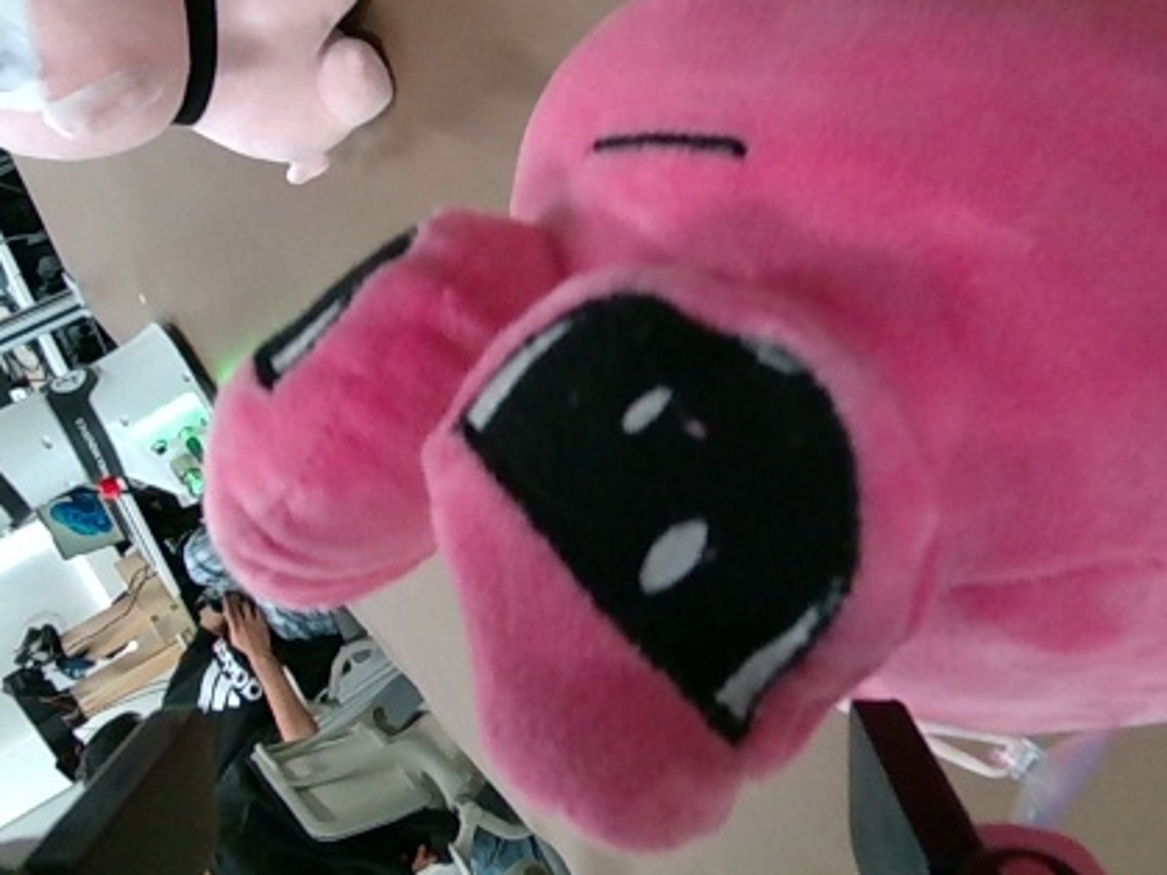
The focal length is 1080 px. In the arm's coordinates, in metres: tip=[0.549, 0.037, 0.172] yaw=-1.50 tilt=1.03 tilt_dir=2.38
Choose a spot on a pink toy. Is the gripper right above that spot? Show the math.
Pink toy: pixel (970, 330)
Going straight down, the gripper lands at: (1134, 263)
Offset right in the image ≈ 0.029 m (as if seen from straight overhead; perspective puts the point's pixel left of the landing spot)
Offset up in the image ≈ 0.075 m (as if seen from straight overhead; perspective puts the point's pixel below the landing spot)
Image right, in the arm's axes = (cos(yaw), sin(yaw)) = (cos(-1.50), sin(-1.50)) = (0.071, -0.997)
Image up, in the arm's axes = (-sin(yaw), cos(yaw)) = (0.997, 0.071)
Move = offset right · image right + offset up · image up = 0.029 · (0.071, -0.997) + 0.075 · (0.997, 0.071) = (0.077, -0.024) m
New position = tip + move = (0.549, 0.037) + (0.077, -0.024) = (0.626, 0.013) m
Length of the move = √(0.077² + (-0.024)²) = 0.081 m
Lined up (within 0.02 m)? 0.081 ≥ 0.02, so no
